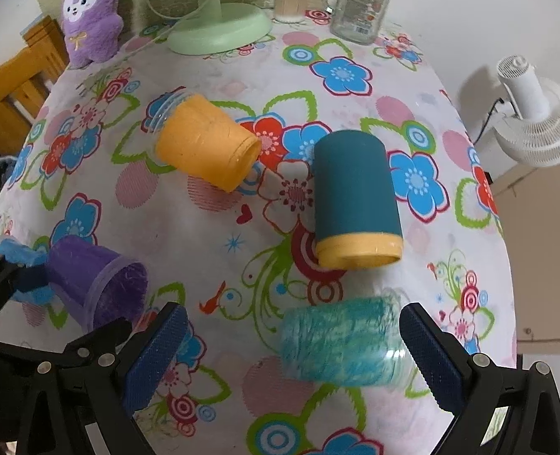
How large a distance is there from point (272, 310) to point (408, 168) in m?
0.199

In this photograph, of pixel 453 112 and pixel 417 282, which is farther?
pixel 453 112

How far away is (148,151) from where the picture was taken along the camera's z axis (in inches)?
9.54

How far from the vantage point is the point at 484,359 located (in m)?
0.057

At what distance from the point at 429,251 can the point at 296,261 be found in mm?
130

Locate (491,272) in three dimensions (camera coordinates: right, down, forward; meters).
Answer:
(0.234, 0.049, 0.209)

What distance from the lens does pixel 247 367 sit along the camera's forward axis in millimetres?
182

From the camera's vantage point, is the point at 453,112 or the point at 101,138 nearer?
the point at 101,138

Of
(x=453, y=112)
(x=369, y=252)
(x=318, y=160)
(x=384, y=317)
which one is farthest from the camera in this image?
(x=453, y=112)

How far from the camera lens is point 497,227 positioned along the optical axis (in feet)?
0.743

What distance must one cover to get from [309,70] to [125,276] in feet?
1.016

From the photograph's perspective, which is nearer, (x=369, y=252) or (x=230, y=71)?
(x=369, y=252)

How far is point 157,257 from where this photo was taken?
208 mm

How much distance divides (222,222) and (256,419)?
6.80 inches

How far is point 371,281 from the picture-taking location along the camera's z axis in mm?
206

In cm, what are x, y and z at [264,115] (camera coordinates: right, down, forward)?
(-1.8, -12.1, 25.9)

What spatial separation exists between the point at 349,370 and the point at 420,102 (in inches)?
13.13

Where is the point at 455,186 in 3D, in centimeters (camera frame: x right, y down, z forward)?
(20.0, -4.8, 24.0)

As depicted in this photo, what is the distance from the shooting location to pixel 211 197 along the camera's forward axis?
0.226m

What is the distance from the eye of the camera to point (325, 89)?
0.905 ft

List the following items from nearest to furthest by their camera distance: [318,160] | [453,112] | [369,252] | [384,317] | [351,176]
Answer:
[384,317] < [369,252] < [351,176] < [318,160] < [453,112]

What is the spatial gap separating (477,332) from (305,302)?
7.43 inches

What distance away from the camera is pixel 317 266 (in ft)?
0.688
